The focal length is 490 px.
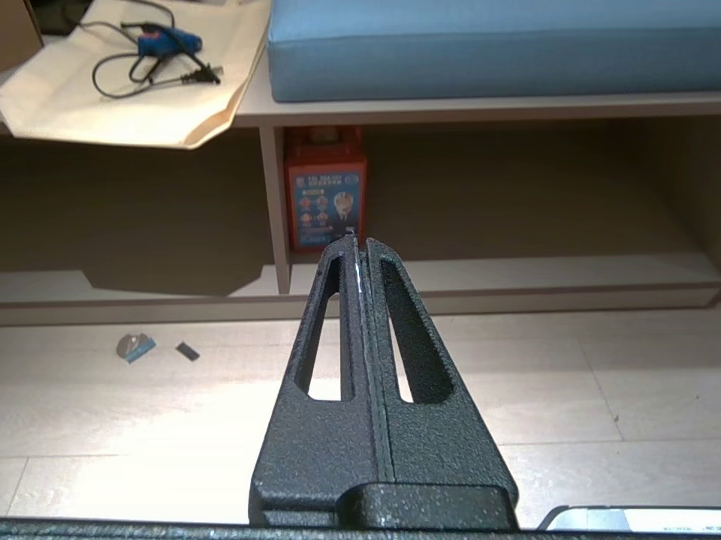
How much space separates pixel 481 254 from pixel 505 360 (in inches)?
7.88

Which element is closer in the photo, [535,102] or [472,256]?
[535,102]

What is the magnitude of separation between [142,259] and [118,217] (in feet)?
0.451

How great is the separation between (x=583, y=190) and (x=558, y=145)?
0.530ft

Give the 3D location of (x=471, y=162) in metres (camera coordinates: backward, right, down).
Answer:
(-1.128, 0.247, -0.244)

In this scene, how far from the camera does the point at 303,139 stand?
840mm

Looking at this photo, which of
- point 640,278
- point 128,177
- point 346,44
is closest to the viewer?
point 346,44

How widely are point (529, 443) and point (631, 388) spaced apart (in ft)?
0.712

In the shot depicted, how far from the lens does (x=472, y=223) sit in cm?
99.8

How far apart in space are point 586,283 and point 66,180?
1.089 m

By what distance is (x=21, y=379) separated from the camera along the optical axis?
792 mm

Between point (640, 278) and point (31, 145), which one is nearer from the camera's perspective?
point (640, 278)

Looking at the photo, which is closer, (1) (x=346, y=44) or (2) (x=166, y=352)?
(1) (x=346, y=44)

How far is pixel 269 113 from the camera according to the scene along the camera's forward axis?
601 millimetres

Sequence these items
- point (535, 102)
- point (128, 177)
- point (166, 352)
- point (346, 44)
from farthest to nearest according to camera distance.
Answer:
point (128, 177)
point (166, 352)
point (535, 102)
point (346, 44)

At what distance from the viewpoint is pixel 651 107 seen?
64.9 cm

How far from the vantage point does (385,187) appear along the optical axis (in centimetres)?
106.2

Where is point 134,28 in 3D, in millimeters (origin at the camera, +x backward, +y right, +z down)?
(-714, -345, -370)

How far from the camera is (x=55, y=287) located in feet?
2.753

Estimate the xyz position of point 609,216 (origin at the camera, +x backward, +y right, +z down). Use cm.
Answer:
(-102.6, 49.7, -10.8)

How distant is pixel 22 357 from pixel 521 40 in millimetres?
931

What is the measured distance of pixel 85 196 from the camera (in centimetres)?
100.2

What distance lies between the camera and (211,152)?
1113 mm
